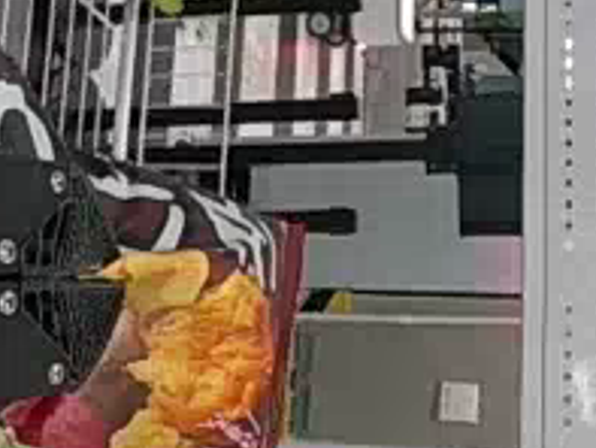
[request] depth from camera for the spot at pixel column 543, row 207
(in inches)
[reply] 20 in.
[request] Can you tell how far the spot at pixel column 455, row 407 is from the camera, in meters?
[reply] 2.04 m.
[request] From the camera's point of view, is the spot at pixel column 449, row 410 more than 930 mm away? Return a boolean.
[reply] True
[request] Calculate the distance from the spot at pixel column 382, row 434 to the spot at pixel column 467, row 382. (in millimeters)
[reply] 323 mm.
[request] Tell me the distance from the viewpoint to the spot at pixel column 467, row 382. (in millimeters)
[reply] 2043 mm.
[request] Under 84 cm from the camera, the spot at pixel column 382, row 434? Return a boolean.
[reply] False
